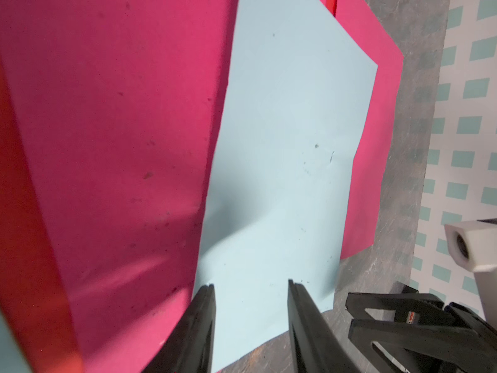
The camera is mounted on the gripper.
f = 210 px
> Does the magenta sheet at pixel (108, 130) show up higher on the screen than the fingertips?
Yes
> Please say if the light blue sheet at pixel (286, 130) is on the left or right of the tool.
Right
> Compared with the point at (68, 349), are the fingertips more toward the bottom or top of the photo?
Top
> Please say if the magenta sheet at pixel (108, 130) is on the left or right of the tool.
Left
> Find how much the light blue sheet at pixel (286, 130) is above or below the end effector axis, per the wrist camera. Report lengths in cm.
Up: 5.7 cm
